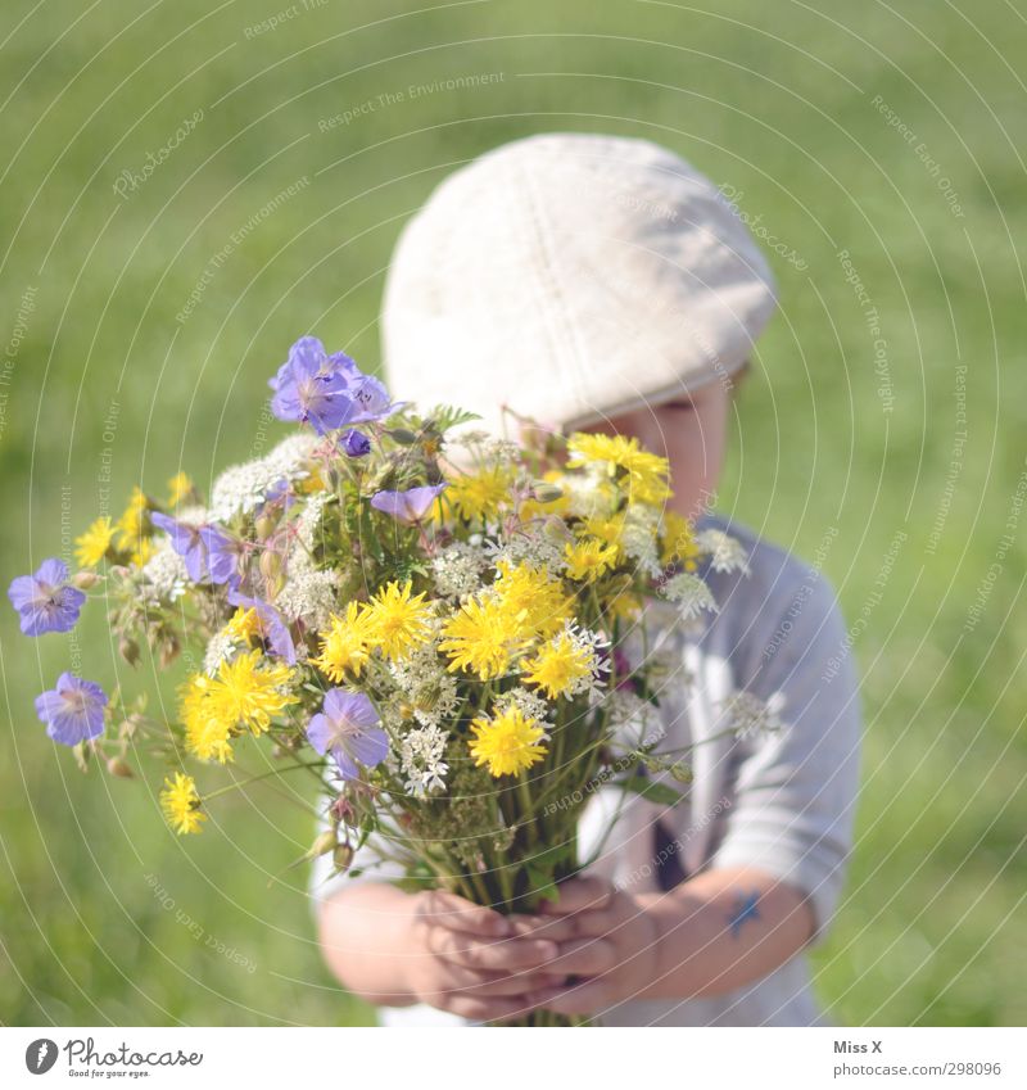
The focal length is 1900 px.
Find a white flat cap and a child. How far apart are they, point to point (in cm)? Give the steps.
White flat cap: at (571, 284), depth ~ 102.3 cm
Child: at (660, 371), depth ~ 100.9 cm
Offset across the image ~ 6.7 cm
Depth offset = 102.3 - 100.9 = 1.4 cm
Distance = sqrt(offset across the image**2 + depth offset**2) = sqrt(6.7**2 + 1.4**2) = 6.8 cm
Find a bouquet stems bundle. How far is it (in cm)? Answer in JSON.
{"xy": [394, 631], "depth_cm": 79.5}
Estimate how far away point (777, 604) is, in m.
1.163
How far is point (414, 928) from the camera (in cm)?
99.5
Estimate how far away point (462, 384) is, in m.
1.009
